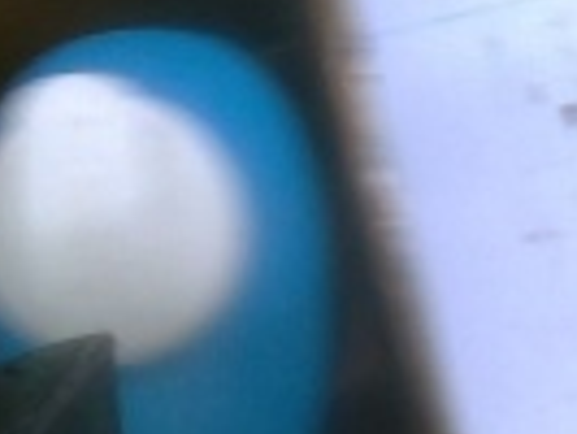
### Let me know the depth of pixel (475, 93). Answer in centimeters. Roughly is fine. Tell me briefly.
The camera is 31 cm from pixel (475, 93).

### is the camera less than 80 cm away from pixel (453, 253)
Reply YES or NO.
YES.

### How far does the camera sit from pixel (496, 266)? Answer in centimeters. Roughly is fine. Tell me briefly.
Approximately 30 cm.

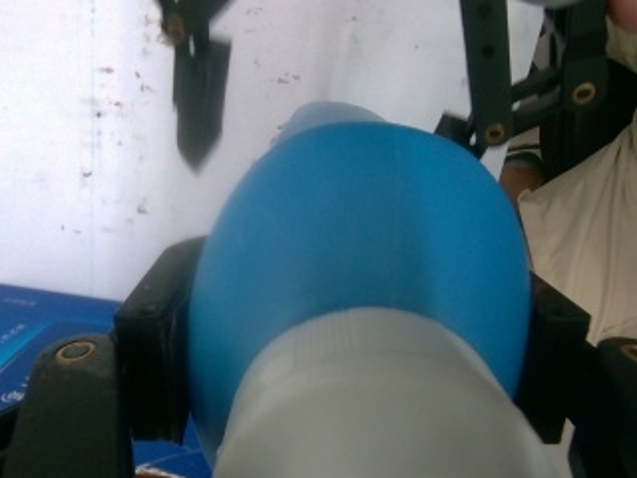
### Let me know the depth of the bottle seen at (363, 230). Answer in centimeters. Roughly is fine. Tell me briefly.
The camera is 7 cm from the bottle seen at (363, 230).

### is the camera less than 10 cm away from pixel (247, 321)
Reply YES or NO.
YES.

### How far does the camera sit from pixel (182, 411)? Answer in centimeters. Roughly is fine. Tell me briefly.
Approximately 8 cm.

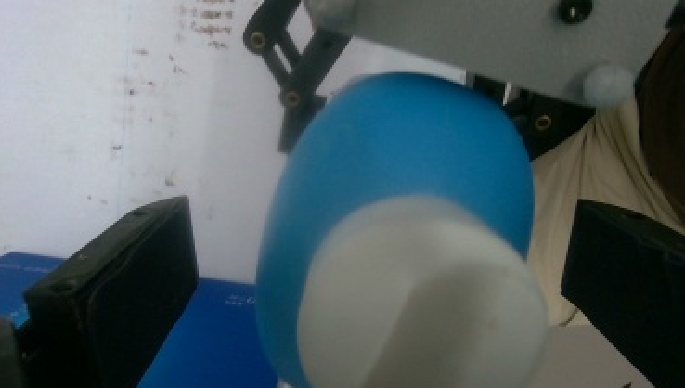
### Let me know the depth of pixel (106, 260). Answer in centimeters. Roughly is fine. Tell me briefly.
The camera is 7 cm from pixel (106, 260).

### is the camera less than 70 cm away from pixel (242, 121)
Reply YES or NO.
YES.

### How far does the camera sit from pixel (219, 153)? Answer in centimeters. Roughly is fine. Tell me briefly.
Approximately 32 cm.

